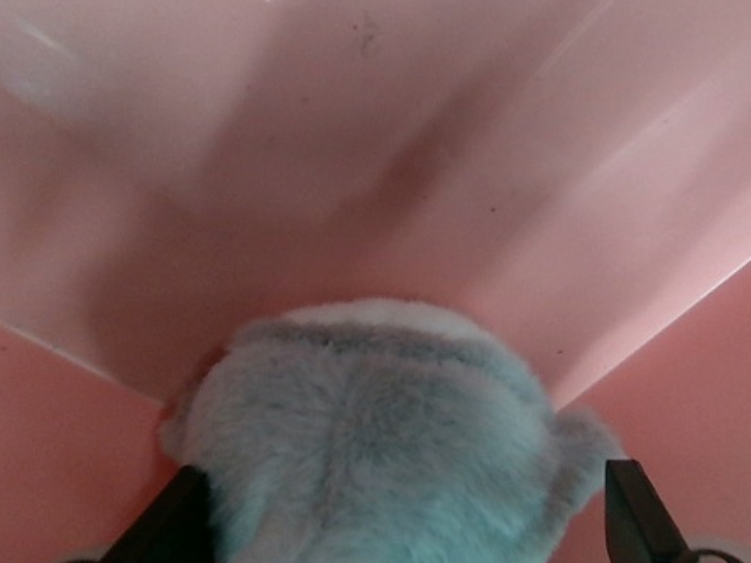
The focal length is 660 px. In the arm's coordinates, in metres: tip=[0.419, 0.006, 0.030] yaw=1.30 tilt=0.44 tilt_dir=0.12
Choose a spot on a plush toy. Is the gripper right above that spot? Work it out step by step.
Plush toy: pixel (396, 472)
Where the gripper would land: (412, 472)
Offset right in the picture ~ -0.005 m
Offset up in the picture ~ 0.022 m
Picture right, in the arm's axes = (cos(yaw), sin(yaw)) = (cos(1.30), sin(1.30)) = (0.267, 0.964)
Picture up, in the arm's axes = (-sin(yaw), cos(yaw)) = (-0.964, 0.267)
Move = offset right * picture right + offset up * picture up = -0.005 * (0.267, 0.964) + 0.022 * (-0.964, 0.267) = (-0.023, 0.001) m
Target = tip + move = (0.419, 0.006) + (-0.023, 0.001) = (0.396, 0.007) m
Length of the move = sqrt((-0.023)**2 + 0.001**2) = 0.023 m
Lined up (within 0.02 m)? 0.023 >= 0.02, so no
